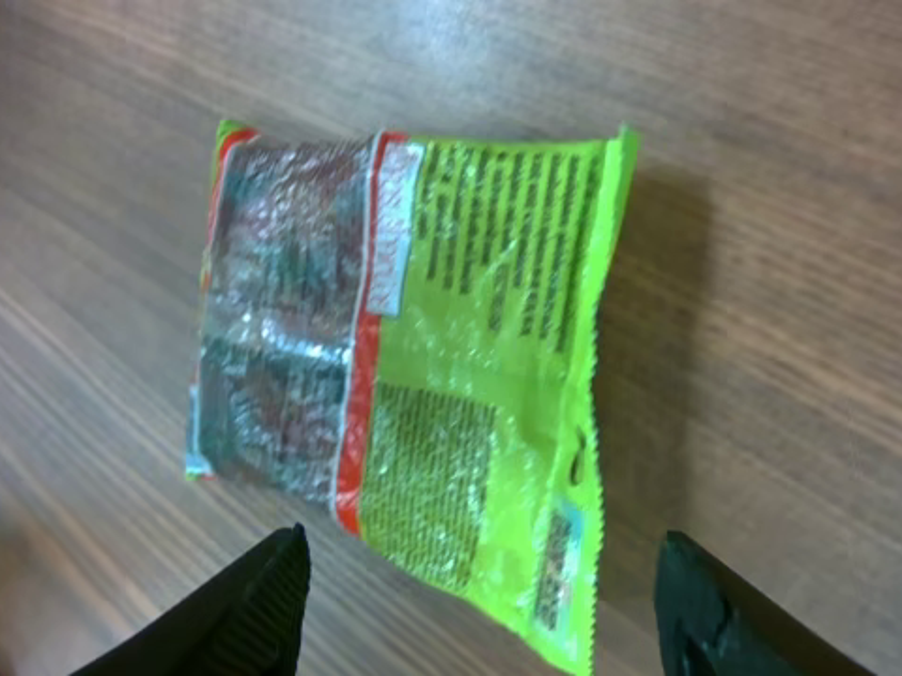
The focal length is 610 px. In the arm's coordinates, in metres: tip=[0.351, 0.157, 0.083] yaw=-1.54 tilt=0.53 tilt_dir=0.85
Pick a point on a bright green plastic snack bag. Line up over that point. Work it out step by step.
Bright green plastic snack bag: at (408, 250)
Spot straight below the gripper: (586, 454)
Gap right in the image ≈ -0.051 m
Gap up in the image ≈ 0.054 m
Image right, in the arm's axes = (cos(yaw), sin(yaw)) = (cos(-1.54), sin(-1.54)) = (0.031, -1.000)
Image up, in the arm's axes = (-sin(yaw), cos(yaw)) = (1.000, 0.031)
Move = gap right × image right + gap up × image up = -0.051 × (0.031, -1.000) + 0.054 × (1.000, 0.031) = (0.052, 0.053) m
Goal = tip + move = (0.351, 0.157) + (0.052, 0.053) = (0.403, 0.210) m
Distance to move = √(0.052² + 0.053²) = 0.074 m
Already lined up (within 0.02 m)? 0.074 ≥ 0.02, so no
